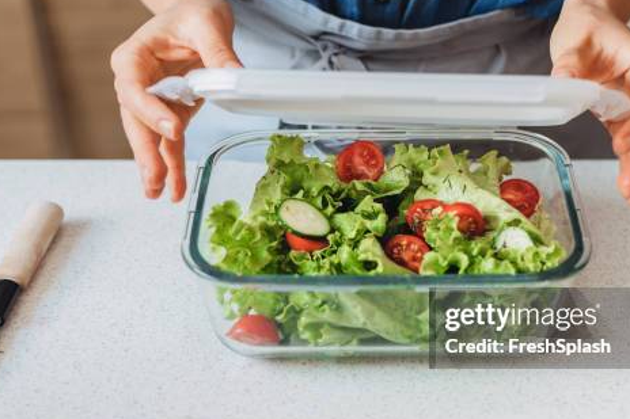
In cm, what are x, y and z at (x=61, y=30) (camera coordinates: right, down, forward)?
(-55, -39, 196)

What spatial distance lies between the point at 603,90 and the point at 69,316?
1.69ft

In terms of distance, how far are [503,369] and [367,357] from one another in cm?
12

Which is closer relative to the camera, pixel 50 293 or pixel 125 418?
pixel 125 418

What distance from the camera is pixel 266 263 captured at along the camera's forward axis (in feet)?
2.39

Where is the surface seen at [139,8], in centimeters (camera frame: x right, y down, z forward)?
(-38, -44, 194)

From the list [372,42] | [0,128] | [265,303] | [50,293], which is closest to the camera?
[265,303]

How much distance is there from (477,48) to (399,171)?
35 centimetres

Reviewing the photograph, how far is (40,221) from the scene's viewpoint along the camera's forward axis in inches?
35.6

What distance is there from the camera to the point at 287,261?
2.44 ft

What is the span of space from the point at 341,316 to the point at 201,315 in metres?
0.18

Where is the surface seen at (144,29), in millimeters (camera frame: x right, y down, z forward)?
(-163, -172, 854)

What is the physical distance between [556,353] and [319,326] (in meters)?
0.22

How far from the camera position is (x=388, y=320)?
0.70m

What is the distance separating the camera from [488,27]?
1070mm

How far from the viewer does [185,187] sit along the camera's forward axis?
2.79 feet

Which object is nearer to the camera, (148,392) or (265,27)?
(148,392)

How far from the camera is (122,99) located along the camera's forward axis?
2.67ft

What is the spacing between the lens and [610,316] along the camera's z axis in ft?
2.63

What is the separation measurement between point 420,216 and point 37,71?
1.42 m

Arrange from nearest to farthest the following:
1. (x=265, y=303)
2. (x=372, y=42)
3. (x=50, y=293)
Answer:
(x=265, y=303) < (x=50, y=293) < (x=372, y=42)

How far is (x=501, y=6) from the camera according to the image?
1057mm

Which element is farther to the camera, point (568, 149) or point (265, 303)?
point (568, 149)
